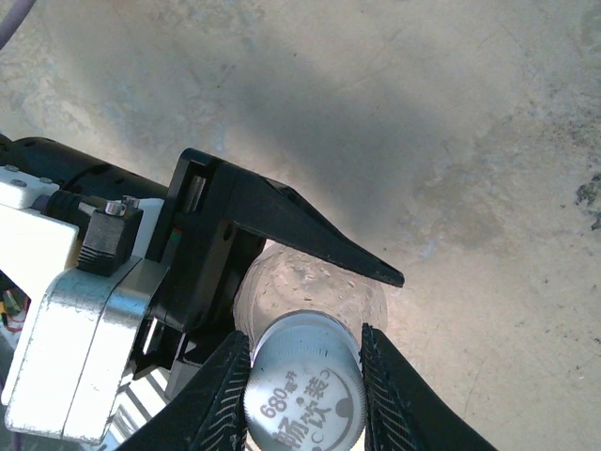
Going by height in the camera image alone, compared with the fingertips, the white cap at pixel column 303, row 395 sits lower.
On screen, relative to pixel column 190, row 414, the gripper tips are higher.
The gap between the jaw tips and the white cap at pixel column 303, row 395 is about 1.4 cm.
